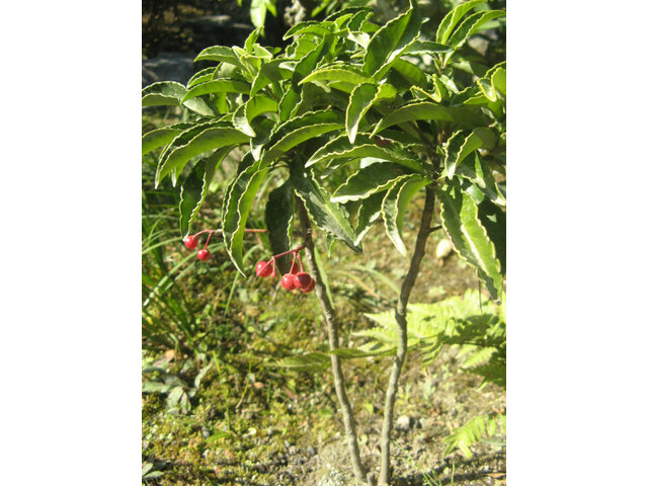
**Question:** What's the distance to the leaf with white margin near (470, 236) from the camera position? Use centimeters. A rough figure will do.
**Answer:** 41 cm

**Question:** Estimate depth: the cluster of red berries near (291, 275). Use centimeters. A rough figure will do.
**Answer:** 47 cm

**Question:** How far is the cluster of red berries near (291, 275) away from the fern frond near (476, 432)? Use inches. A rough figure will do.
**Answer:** 8 in

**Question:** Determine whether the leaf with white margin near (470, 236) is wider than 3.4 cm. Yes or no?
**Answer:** no

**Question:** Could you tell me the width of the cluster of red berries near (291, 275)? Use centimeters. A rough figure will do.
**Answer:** 3 cm

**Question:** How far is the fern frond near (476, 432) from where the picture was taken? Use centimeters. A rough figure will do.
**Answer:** 58 cm

